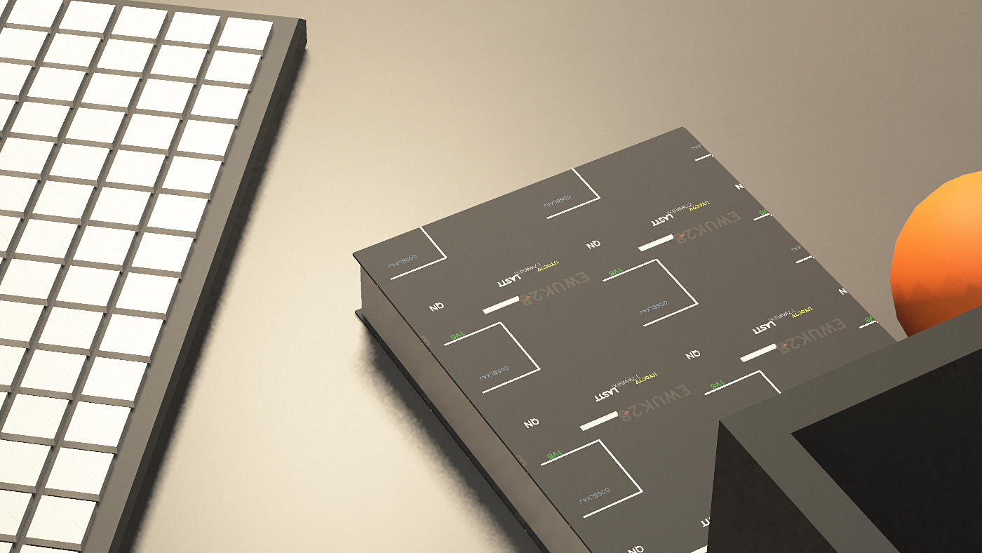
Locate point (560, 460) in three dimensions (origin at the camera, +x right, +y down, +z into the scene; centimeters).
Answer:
(2.0, 5.3, 73.9)

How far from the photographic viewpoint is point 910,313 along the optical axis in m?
0.776

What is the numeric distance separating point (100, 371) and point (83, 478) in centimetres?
4.4

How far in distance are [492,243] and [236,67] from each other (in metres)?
0.133

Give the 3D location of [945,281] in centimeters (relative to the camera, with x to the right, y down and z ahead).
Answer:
(13.4, 0.2, 76.2)

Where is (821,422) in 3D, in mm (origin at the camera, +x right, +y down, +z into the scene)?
(71, 31, 553)

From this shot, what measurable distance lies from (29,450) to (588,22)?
0.935ft

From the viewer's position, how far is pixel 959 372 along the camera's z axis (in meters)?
0.570

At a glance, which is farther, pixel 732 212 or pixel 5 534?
pixel 732 212

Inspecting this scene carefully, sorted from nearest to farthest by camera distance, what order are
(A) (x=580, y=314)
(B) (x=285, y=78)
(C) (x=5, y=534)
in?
(C) (x=5, y=534) < (A) (x=580, y=314) < (B) (x=285, y=78)

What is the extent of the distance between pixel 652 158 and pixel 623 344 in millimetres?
87

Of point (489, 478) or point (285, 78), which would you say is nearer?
point (489, 478)

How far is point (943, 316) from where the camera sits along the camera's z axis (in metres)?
0.764

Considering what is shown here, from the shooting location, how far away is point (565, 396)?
757mm

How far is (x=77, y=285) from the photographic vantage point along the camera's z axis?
2.637 feet

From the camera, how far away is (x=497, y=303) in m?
0.786

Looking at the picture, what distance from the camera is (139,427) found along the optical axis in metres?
0.764

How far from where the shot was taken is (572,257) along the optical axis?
0.801m

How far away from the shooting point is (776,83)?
2.972ft

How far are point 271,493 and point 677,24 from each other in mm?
264

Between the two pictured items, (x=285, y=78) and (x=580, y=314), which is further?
(x=285, y=78)

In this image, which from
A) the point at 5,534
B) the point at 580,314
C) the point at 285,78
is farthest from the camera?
the point at 285,78

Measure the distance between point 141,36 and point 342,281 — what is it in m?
0.130
